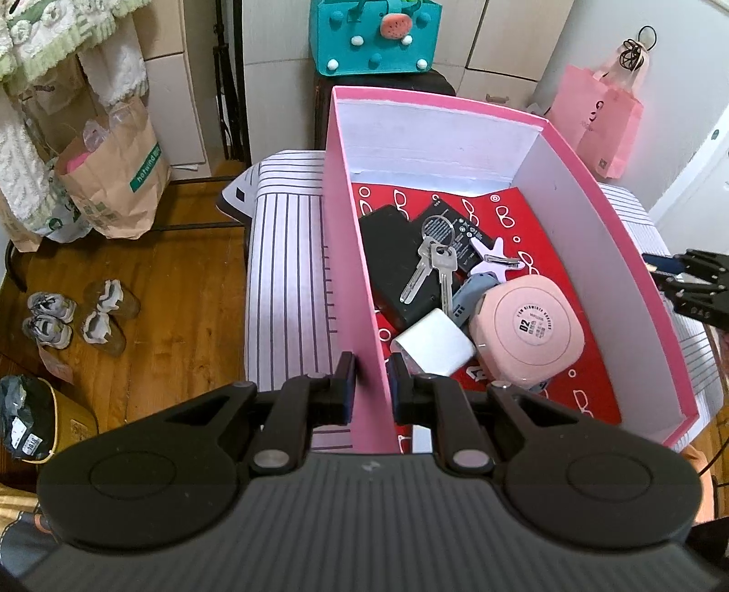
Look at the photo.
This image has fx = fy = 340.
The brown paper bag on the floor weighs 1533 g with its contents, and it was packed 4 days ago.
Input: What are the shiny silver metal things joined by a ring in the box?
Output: Keys
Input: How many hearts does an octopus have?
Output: An octopus has three hearts.
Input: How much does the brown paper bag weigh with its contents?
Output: The brown paper bag weighs 1533 g with its contents.
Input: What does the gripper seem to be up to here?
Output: It seems to be reaching toward an open box to pick up or sort the small items inside.
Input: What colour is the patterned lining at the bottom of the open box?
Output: Red
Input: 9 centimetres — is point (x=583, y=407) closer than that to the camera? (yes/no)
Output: no
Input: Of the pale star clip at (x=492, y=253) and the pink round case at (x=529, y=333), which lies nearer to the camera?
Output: the pink round case
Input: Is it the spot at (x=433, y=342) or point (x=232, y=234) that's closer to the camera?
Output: the spot at (x=433, y=342)
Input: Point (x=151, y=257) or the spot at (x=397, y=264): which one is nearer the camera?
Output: the spot at (x=397, y=264)
